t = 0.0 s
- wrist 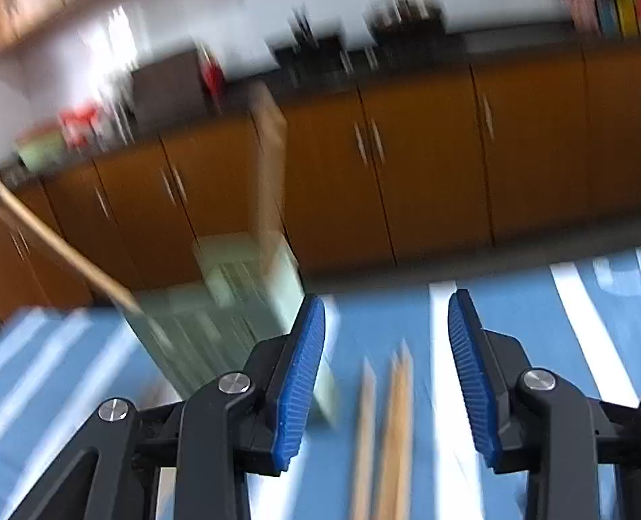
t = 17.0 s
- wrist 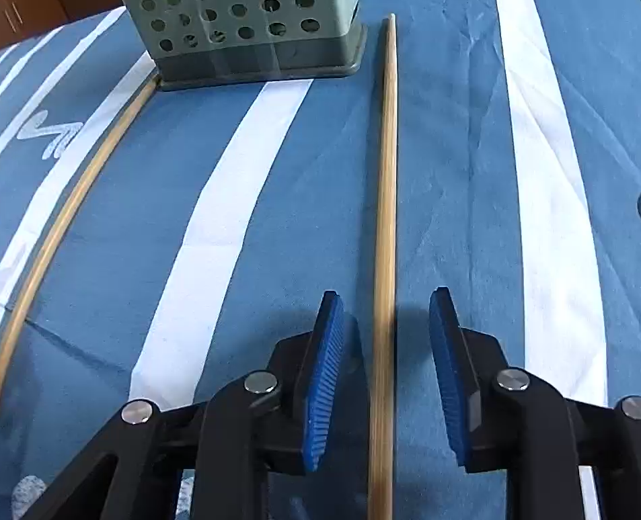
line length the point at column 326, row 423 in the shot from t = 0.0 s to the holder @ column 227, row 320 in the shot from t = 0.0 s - 12.9 centimeters
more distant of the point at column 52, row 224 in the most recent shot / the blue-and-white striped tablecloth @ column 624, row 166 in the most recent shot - the point at column 52, row 224 in the most recent shot
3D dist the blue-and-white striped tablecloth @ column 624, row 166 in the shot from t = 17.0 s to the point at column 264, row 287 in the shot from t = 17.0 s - 15.8 centimeters
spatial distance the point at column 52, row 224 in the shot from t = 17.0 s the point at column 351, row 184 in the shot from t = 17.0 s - 16.7 centimeters
